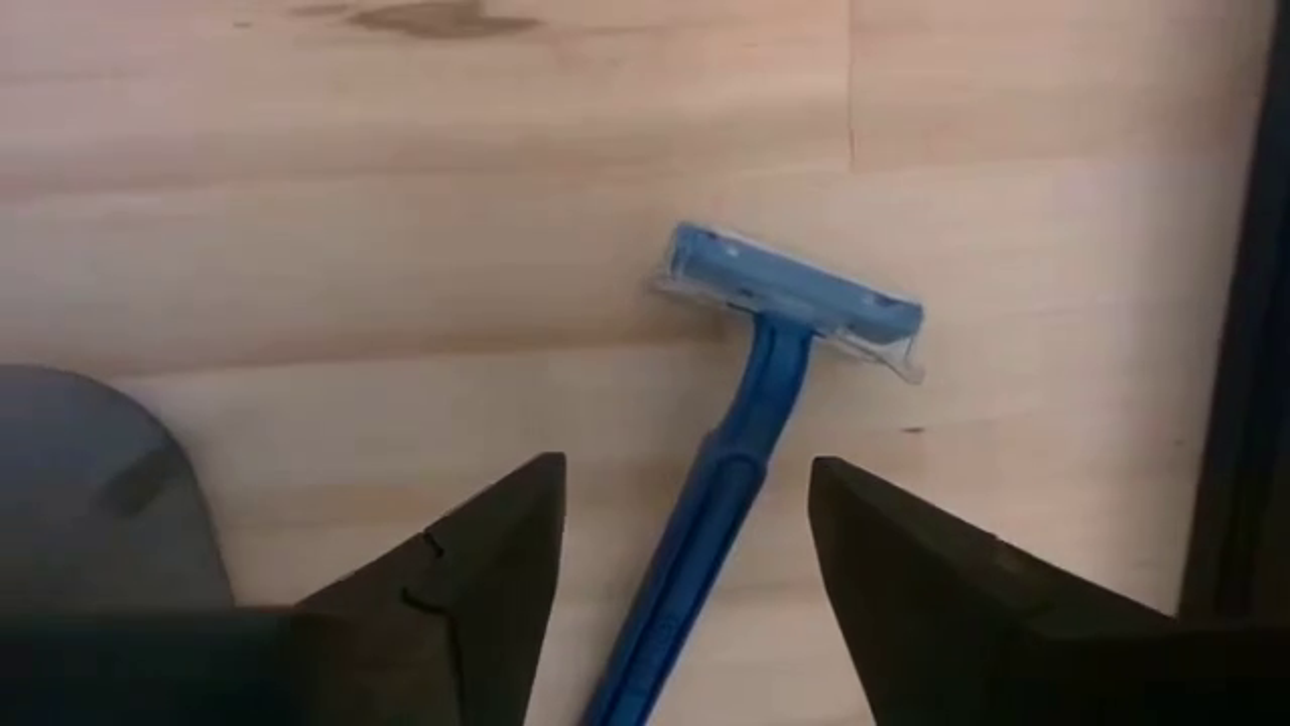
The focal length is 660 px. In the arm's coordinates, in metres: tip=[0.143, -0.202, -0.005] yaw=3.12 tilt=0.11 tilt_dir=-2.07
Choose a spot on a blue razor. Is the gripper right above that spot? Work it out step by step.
Blue razor: pixel (756, 436)
Going straight down, the gripper lands at: (701, 477)
Error right in the image: about 0.008 m
Error up in the image: about 0.008 m
Image right, in the arm's axes = (cos(yaw), sin(yaw)) = (cos(3.12), sin(3.12)) = (-1.000, 0.022)
Image up, in the arm's axes = (-sin(yaw), cos(yaw)) = (-0.022, -1.000)
Move = error right * image right + error up * image up = 0.008 * (-1.000, 0.022) + 0.008 * (-0.022, -1.000) = (-0.008, -0.008) m
Target = tip + move = (0.143, -0.202) + (-0.008, -0.008) = (0.135, -0.210) m
Distance to move = sqrt((-0.008)^2 + (-0.008)^2) = 0.011 m
Lined up (within 0.02 m)? 0.011 < 0.02, so yes
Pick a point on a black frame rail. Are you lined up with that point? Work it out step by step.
Black frame rail: pixel (1240, 303)
Going straight down, the gripper lands at: (701, 477)
Error right in the image: about 0.095 m
Error up in the image: about 0.027 m
Image right, in the arm's axes = (cos(yaw), sin(yaw)) = (cos(3.12), sin(3.12)) = (-1.000, 0.022)
Image up, in the arm's axes = (-sin(yaw), cos(yaw)) = (-0.022, -1.000)
Move = error right * image right + error up * image up = 0.095 * (-1.000, 0.022) + 0.027 * (-0.022, -1.000) = (-0.096, -0.025) m
Target = tip + move = (0.143, -0.202) + (-0.096, -0.025) = (0.047, -0.227) m
Distance to move = sqrt((-0.096)^2 + (-0.025)^2) = 0.099 m
Lined up (within 0.02 m)? 0.099 >= 0.02, so no
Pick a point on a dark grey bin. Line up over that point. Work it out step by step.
Dark grey bin: pixel (83, 485)
Going straight down, the gripper lands at: (701, 477)
Error right in the image: about -0.090 m
Error up in the image: about 0.006 m
Image right, in the arm's axes = (cos(yaw), sin(yaw)) = (cos(3.12), sin(3.12)) = (-1.000, 0.022)
Image up, in the arm's axes = (-sin(yaw), cos(yaw)) = (-0.022, -1.000)
Move = error right * image right + error up * image up = -0.090 * (-1.000, 0.022) + 0.006 * (-0.022, -1.000) = (0.090, -0.008) m
Target = tip + move = (0.143, -0.202) + (0.090, -0.008) = (0.233, -0.210) m
Distance to move = sqrt(0.090^2 + (-0.008)^2) = 0.090 m
Already lined up (within 0.02 m)? 0.090 >= 0.02, so no
